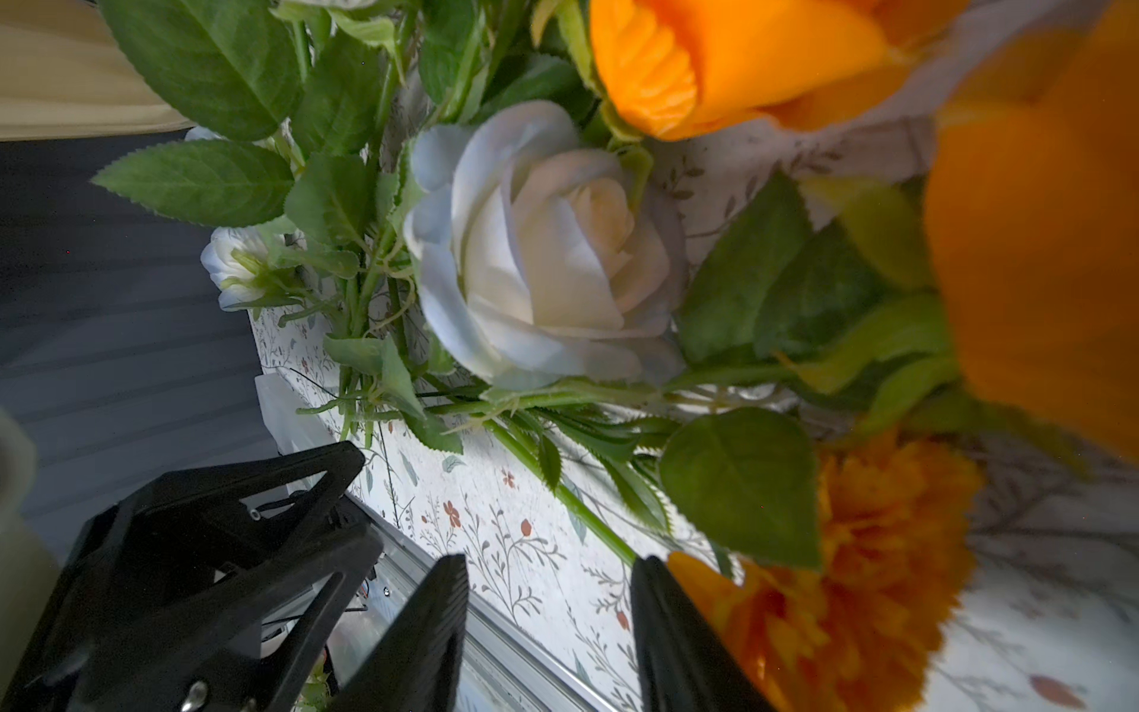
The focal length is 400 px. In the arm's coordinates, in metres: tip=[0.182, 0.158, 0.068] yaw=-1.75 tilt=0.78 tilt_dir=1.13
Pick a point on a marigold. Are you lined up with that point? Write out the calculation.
Marigold: pixel (887, 488)
Going straight down, the gripper lands at: (663, 480)
Offset right in the picture ≈ 0.053 m
Offset up in the picture ≈ 0.027 m, after correcting for the viewing angle (in raw pixels, the point is below the landing spot)
Picture right, in the arm's axes = (cos(yaw), sin(yaw)) = (cos(-1.75), sin(-1.75)) = (-0.178, -0.984)
Picture up, in the arm's axes = (-sin(yaw), cos(yaw)) = (0.984, -0.178)
Move = offset right × picture right + offset up × picture up = 0.053 × (-0.178, -0.984) + 0.027 × (0.984, -0.178) = (0.017, -0.057) m
Target = tip + move = (0.182, 0.158) + (0.017, -0.057) = (0.199, 0.101) m
Length of the move = √(0.017² + (-0.057)²) = 0.059 m
Lined up (within 0.02 m)? 0.059 ≥ 0.02, so no
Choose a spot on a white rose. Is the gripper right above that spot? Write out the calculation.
White rose: pixel (551, 275)
Going straight down, the gripper lands at: (663, 480)
Offset right in the picture ≈ -0.009 m
Offset up in the picture ≈ 0.064 m
Picture right, in the arm's axes = (cos(yaw), sin(yaw)) = (cos(-1.75), sin(-1.75)) = (-0.178, -0.984)
Picture up, in the arm's axes = (-sin(yaw), cos(yaw)) = (0.984, -0.178)
Move = offset right × picture right + offset up × picture up = -0.009 × (-0.178, -0.984) + 0.064 × (0.984, -0.178) = (0.065, -0.003) m
Target = tip + move = (0.182, 0.158) + (0.065, -0.003) = (0.247, 0.155) m
Length of the move = √(0.065² + (-0.003)²) = 0.065 m
Lined up (within 0.02 m)? 0.065 ≥ 0.02, so no
